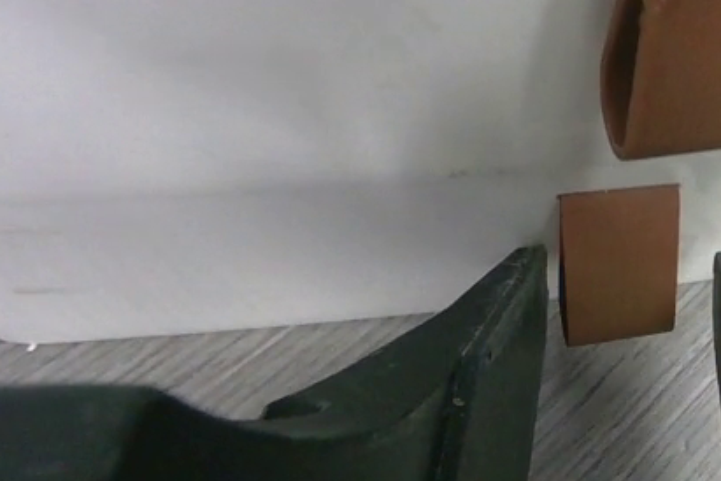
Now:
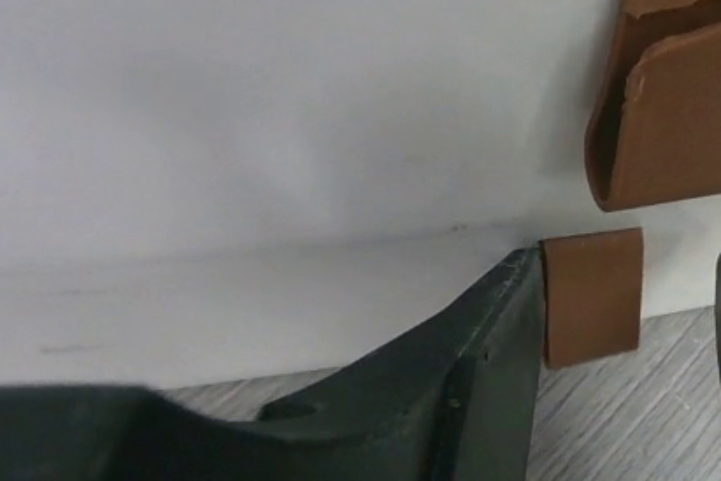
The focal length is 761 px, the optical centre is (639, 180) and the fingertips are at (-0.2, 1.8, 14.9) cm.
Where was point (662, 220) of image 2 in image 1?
[701, 174]
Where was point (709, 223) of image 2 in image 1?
out of view
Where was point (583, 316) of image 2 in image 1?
[606, 289]
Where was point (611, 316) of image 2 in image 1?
[640, 291]
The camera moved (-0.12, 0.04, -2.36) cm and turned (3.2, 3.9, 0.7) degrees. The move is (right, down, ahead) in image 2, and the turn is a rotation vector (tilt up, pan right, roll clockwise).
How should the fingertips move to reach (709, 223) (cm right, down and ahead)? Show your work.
Same point in image 1: out of view, so can't triangulate
Estimated depth ≈ 15.3 cm
Right of the camera = (x − centre x) × depth / focal length = (709 − 639) × 15.3 / 761 = 1.4 cm
Down from the camera = (y − centre y) × depth / focal length = (223 − 180) × 15.3 / 761 = 0.9 cm
Offset = (right, down, depth) − fingertips = (1.4, 0.9, 15.3) − (-0.2, 1.8, 14.9) = (1.6, -0.9, 0.4) cm
If I closed now, would that point be between the fingertips? maybe
